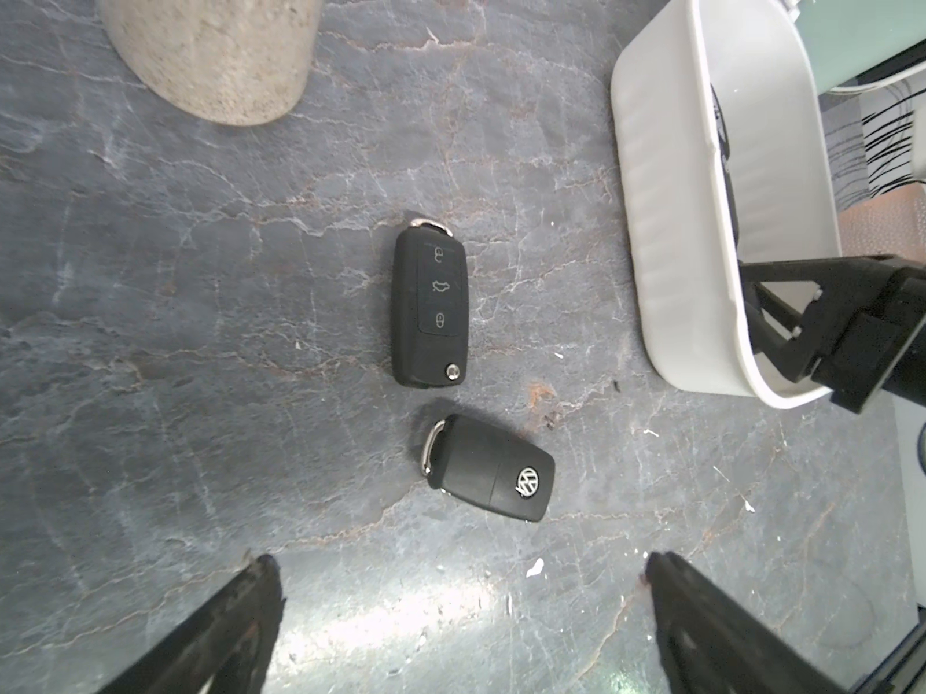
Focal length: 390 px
The lateral correction needed for the white storage box located at (724, 44) is to the right.
The sideways correction needed to align the end effector with the car key located at (431, 268) is 0.5 in left.
To face the white storage box located at (724, 44) head-on, the arm should shift in its camera frame up.
The up/down move of the end effector in its own frame that lines it up with the car key located at (431, 268) is 1.7 in up.
The approach-axis offset between the TCP and the car key located at (431, 268) is 3.9 in.
